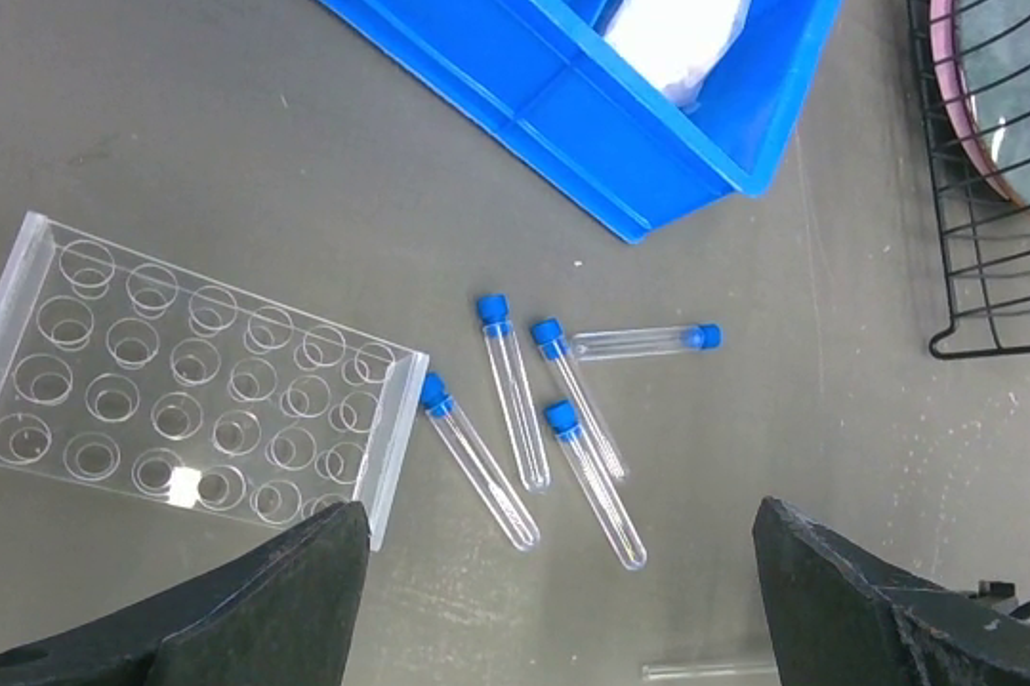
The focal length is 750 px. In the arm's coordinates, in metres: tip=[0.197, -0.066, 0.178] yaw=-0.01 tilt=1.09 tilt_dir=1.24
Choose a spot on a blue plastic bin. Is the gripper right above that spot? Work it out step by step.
Blue plastic bin: pixel (498, 37)
Where the gripper would land: (345, 521)
Offset right in the picture: about 0.036 m
Offset up in the picture: about 0.184 m
Picture right, in the arm's axes = (cos(yaw), sin(yaw)) = (cos(-0.01), sin(-0.01)) = (1.000, -0.010)
Picture up, in the arm's axes = (-sin(yaw), cos(yaw)) = (0.010, 1.000)
Move = offset right * picture right + offset up * picture up = 0.036 * (1.000, -0.010) + 0.184 * (0.010, 1.000) = (0.038, 0.184) m
Target = tip + move = (0.197, -0.066) + (0.038, 0.184) = (0.235, 0.118) m
Length of the move = sqrt(0.038^2 + 0.184^2) = 0.188 m
Lined up (within 0.02 m)? 0.188 >= 0.02, so no
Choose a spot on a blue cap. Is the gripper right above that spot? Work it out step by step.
Blue cap: pixel (435, 399)
Where the gripper would land: (345, 521)
Offset right in the picture: about 0.033 m
Offset up in the picture: about 0.050 m
Picture right, in the arm's axes = (cos(yaw), sin(yaw)) = (cos(-0.01), sin(-0.01)) = (1.000, -0.010)
Picture up, in the arm's axes = (-sin(yaw), cos(yaw)) = (0.010, 1.000)
Move = offset right * picture right + offset up * picture up = 0.033 * (1.000, -0.010) + 0.050 * (0.010, 1.000) = (0.034, 0.050) m
Target = tip + move = (0.197, -0.066) + (0.034, 0.050) = (0.231, -0.016) m
Length of the move = sqrt(0.034^2 + 0.050^2) = 0.060 m
Lined up (within 0.02 m)? 0.060 >= 0.02, so no
